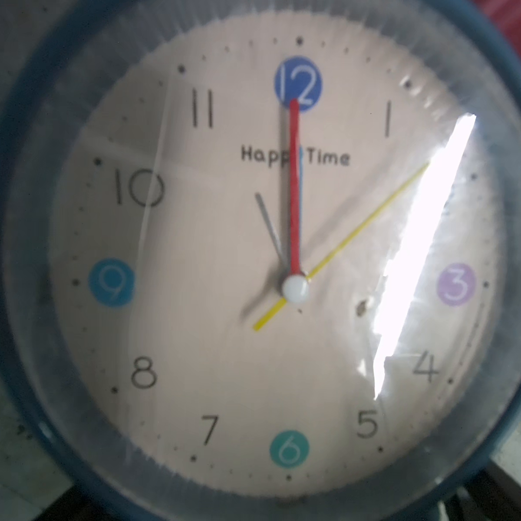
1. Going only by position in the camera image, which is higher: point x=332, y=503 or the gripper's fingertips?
the gripper's fingertips
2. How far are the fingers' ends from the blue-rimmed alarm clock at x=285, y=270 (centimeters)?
about 5.4 centimeters
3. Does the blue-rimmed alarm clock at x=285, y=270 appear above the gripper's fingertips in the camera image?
yes
